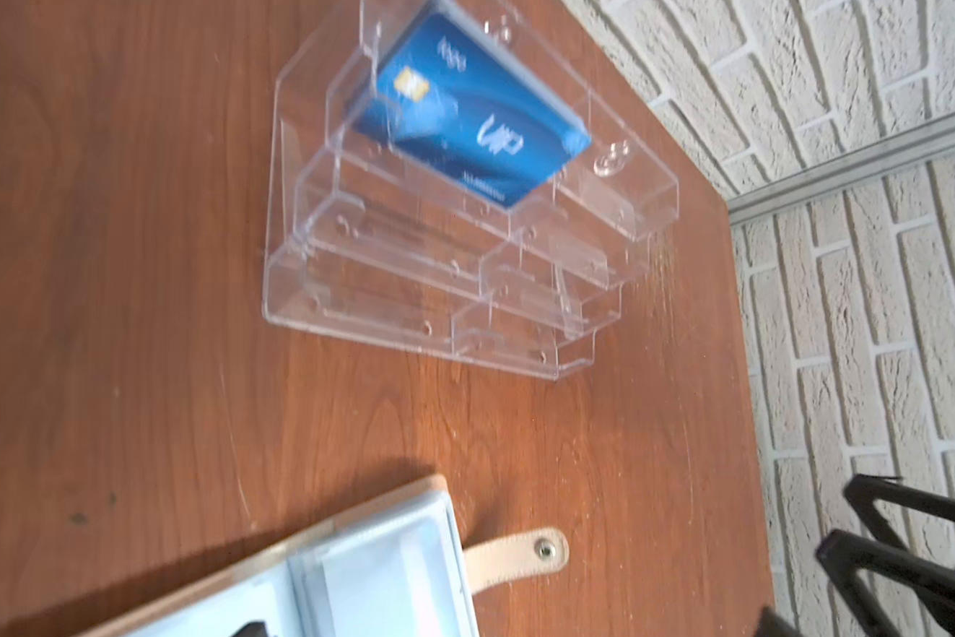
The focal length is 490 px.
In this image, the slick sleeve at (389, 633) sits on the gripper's left.
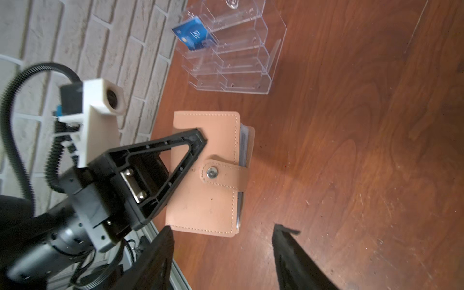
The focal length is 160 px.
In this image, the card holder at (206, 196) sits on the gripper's left.
